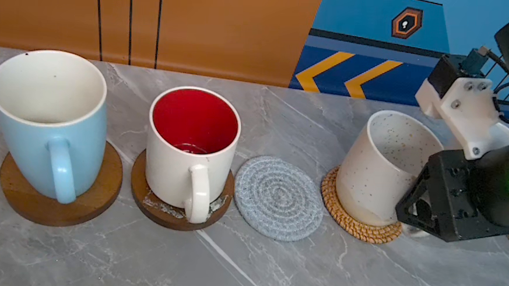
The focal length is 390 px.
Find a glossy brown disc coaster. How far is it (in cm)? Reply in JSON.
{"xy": [34, 206], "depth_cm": 35.7}
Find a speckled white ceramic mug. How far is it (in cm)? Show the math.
Location: (384, 162)
Opposite edges: (353, 217), (414, 119)
Size in pixels = √((414 − 353)² + (217 − 119)²) = 115 px
Real size ≈ 12.2 cm
Distance from the camera = focal length × real size / size in pixels = 390 × 12.2 / 115 = 41.4 cm
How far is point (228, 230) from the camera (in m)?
0.407
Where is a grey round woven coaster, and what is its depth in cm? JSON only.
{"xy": [279, 201], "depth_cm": 43.8}
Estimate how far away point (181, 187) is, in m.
0.359
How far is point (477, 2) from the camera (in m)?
0.543
